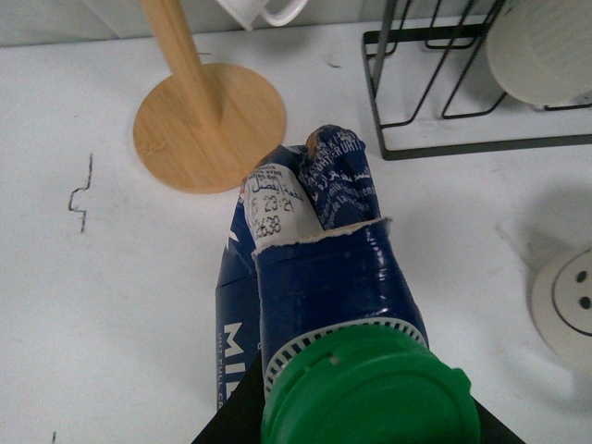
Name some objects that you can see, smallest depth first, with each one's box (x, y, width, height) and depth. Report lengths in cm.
1. blue milk packet: [255, 219, 172, 173], 5.7 cm
2. blue milk packet: [216, 145, 106, 264], 6.8 cm
3. blue milk packet: [298, 125, 82, 104], 7.2 cm
4. white cup: [486, 0, 106, 105], 20.7 cm
5. white power socket: [531, 244, 61, 131], 22.0 cm
6. wooden mug stand: [133, 0, 153, 193], 30.1 cm

